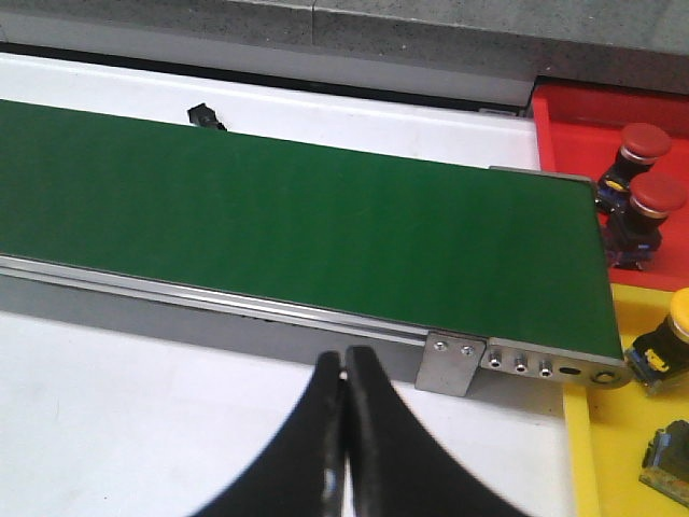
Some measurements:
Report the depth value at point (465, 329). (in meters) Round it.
about 0.30 meters
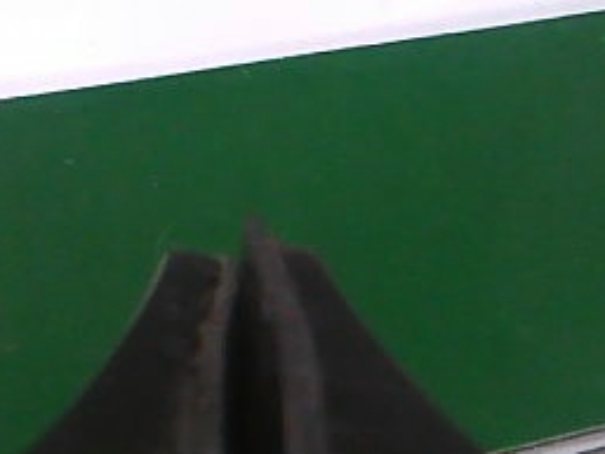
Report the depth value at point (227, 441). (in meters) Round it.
about 0.10 meters
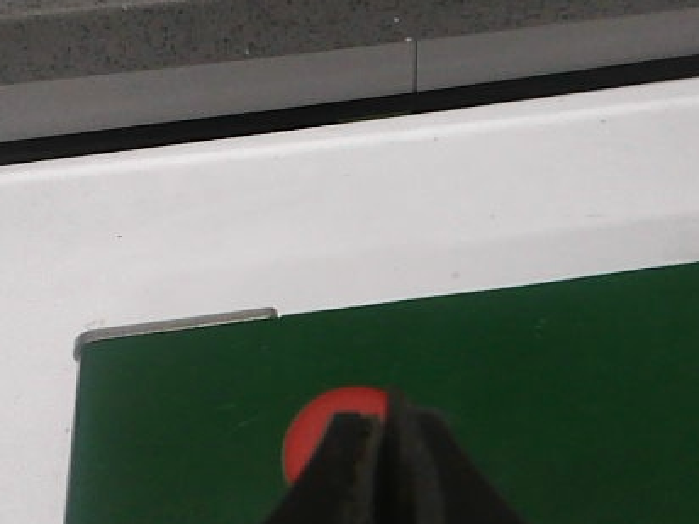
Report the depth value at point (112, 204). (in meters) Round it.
about 0.46 meters
